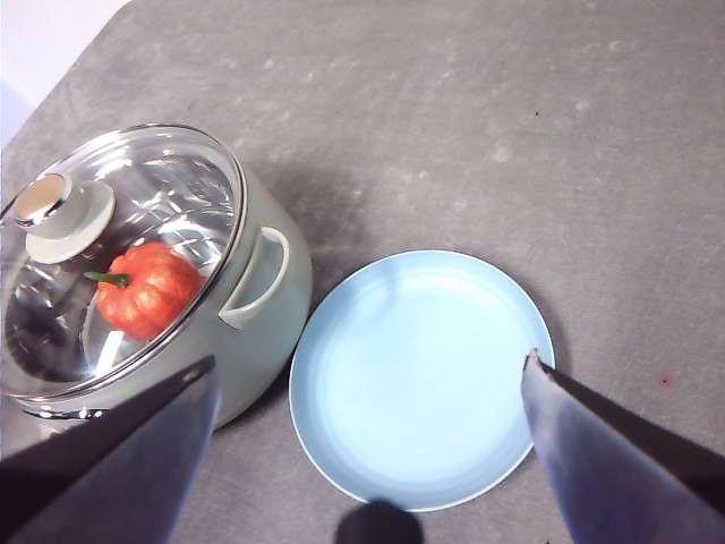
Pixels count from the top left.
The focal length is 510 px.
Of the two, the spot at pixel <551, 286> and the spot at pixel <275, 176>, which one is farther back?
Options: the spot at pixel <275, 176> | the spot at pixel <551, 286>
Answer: the spot at pixel <275, 176>
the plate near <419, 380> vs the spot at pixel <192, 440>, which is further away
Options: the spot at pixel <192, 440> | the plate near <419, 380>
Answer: the plate near <419, 380>
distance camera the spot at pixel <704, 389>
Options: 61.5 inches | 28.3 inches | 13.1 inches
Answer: 13.1 inches
